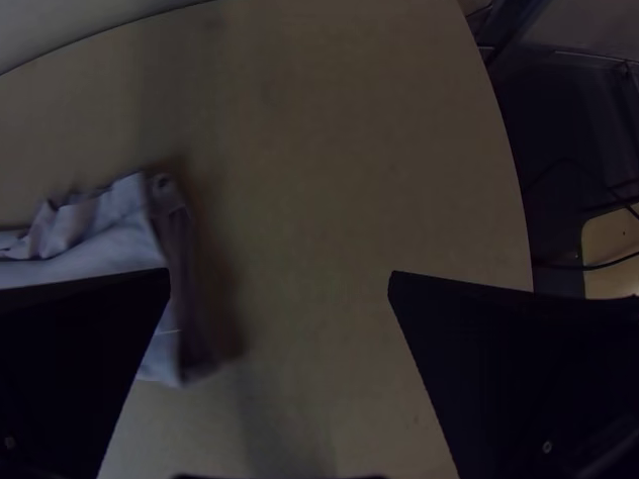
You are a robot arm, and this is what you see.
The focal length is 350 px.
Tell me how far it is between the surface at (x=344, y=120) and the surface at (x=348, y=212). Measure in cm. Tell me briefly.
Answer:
The surface at (x=344, y=120) and the surface at (x=348, y=212) sit about 9.3 cm from each other.
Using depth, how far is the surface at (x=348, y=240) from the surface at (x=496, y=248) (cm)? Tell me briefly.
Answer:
As the crow flies, the surface at (x=348, y=240) to the surface at (x=496, y=248) is 15.9 cm.
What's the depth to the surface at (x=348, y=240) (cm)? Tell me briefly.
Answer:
The range from the camera to the surface at (x=348, y=240) is 32.8 cm.
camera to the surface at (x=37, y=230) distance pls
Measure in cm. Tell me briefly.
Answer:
The z-distance from the camera to the surface at (x=37, y=230) is 30.5 cm.
